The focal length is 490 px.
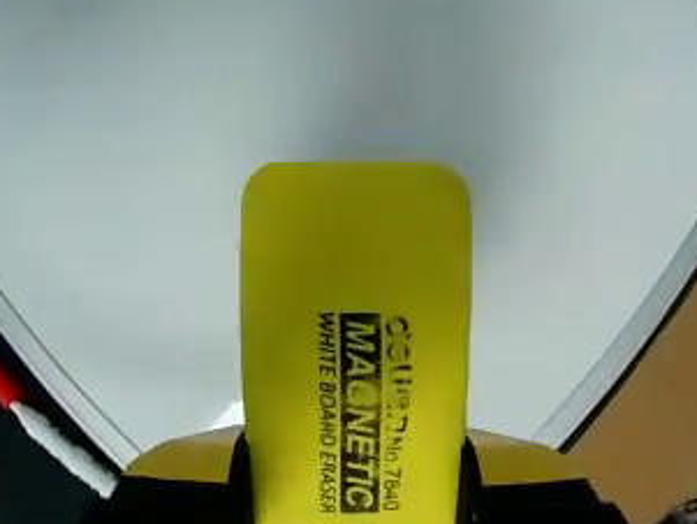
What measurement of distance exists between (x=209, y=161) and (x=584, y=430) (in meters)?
0.25

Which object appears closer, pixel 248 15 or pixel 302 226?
pixel 302 226

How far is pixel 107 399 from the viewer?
0.740ft

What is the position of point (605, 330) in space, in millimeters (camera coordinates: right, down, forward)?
(136, 38, 233)

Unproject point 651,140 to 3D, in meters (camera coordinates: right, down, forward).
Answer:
(0.171, -0.065, 0.230)

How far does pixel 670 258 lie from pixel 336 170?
0.23m

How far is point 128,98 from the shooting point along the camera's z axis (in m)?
0.22

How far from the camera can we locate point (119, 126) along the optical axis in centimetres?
22.2

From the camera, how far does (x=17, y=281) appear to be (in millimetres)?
222

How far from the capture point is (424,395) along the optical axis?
0.09 metres

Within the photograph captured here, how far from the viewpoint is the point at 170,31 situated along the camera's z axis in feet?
0.73

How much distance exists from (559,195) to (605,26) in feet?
0.35

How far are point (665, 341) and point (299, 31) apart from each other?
0.27 metres

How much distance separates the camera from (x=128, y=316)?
22.5 centimetres

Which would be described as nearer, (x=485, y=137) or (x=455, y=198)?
(x=455, y=198)

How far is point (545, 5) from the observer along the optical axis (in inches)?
8.89

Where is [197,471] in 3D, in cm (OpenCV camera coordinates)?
(-2.8, 4.0, 8.3)

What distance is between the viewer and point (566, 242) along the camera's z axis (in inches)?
9.08

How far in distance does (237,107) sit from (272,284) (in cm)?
15.5

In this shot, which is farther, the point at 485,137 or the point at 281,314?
the point at 485,137
